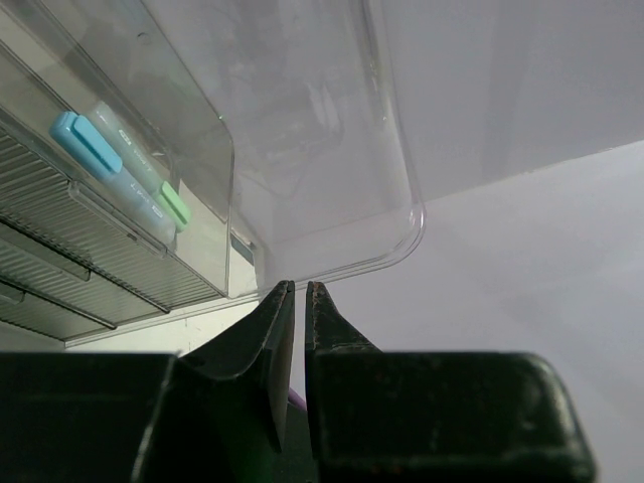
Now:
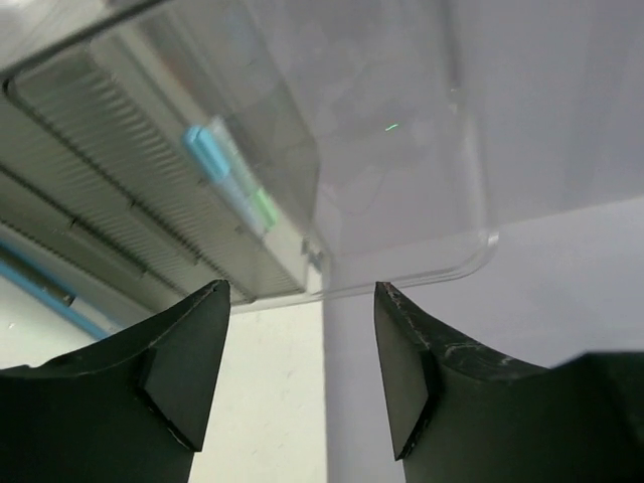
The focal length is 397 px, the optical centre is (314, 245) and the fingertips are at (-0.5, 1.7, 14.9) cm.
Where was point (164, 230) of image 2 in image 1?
[38, 245]
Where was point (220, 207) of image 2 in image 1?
[112, 212]
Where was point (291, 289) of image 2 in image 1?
[212, 294]
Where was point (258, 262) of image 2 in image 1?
[168, 268]
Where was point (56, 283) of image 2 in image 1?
out of view
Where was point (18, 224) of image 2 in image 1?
out of view
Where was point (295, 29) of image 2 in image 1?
out of view
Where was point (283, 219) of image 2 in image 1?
[199, 215]
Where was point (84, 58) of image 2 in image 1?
out of view
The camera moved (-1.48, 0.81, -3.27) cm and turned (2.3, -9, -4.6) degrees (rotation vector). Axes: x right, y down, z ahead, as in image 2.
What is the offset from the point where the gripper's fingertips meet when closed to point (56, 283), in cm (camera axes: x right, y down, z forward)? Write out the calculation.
In image 1: out of view, so can't triangulate
Depth by eye ≈ 29.4 cm
Right of the camera ≈ -19.3 cm
Down from the camera ≈ 2.8 cm
Offset = (right, down, depth) - fingertips = (-19.3, 2.8, 29.4) - (-0.5, 1.7, 14.9) = (-18.8, 1.1, 14.5) cm
Would the fingertips close on that exact spot? no
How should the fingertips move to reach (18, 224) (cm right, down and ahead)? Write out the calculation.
In image 1: out of view, so can't triangulate
Depth by eye ≈ 27.0 cm
Right of the camera ≈ -20.4 cm
Down from the camera ≈ -1.4 cm
Offset = (right, down, depth) - fingertips = (-20.4, -1.4, 27.0) - (-0.5, 1.7, 14.9) = (-19.9, -3.1, 12.1) cm
Would the fingertips close on that exact spot? no
